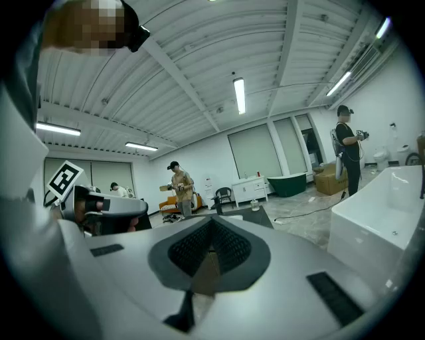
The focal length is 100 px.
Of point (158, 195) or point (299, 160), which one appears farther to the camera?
point (158, 195)

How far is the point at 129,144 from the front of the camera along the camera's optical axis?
7.743 ft

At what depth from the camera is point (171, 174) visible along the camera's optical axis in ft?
14.446

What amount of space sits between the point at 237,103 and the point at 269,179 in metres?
2.329

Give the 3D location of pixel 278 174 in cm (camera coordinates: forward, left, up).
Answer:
(327.3, -243.5, -24.2)

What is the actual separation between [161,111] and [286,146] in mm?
4181

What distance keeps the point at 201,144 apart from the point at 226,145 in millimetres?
1015

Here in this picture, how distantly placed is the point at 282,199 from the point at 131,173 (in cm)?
599.3

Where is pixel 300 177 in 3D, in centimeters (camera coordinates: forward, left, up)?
(241.8, -264.4, -29.8)

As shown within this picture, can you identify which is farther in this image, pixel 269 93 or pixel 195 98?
pixel 269 93

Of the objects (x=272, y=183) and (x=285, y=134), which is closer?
(x=272, y=183)

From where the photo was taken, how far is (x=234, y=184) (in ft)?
10.070

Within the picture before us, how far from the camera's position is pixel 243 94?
170.7 centimetres

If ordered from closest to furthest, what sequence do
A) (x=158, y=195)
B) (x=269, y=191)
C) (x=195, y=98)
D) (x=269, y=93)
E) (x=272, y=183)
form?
(x=195, y=98) < (x=269, y=93) < (x=272, y=183) < (x=269, y=191) < (x=158, y=195)

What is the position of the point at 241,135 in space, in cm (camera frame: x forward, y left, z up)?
(369.4, -110.9, 126.2)

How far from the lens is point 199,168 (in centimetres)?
403.2

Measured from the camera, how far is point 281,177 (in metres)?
2.936

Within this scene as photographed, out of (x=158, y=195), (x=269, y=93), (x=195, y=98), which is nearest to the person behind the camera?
(x=195, y=98)

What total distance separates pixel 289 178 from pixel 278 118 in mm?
2314

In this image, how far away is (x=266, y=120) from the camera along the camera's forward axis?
3325mm

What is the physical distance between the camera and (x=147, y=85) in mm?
1292

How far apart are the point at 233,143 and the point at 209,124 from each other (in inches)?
46.74

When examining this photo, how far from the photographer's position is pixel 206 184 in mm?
3579
